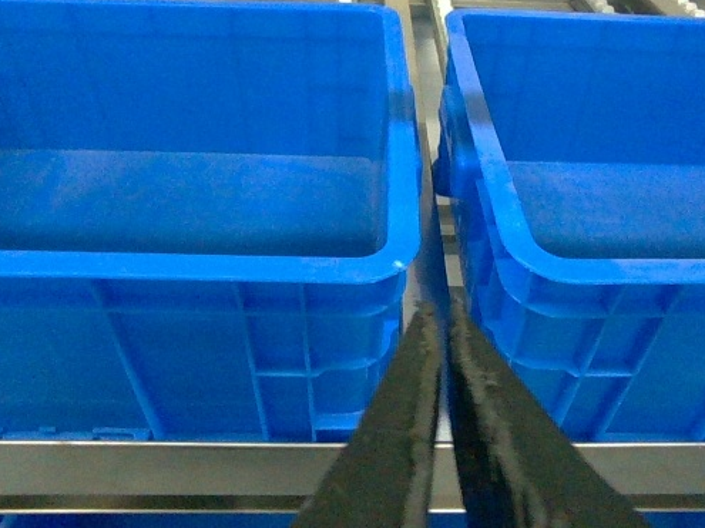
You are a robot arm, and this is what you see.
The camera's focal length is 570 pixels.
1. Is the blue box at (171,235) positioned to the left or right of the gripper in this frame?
Left
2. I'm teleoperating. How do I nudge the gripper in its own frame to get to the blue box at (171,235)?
Left 20.5 centimeters / down 21.2 centimeters / forward 33.8 centimeters
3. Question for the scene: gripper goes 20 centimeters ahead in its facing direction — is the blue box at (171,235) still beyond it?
Yes
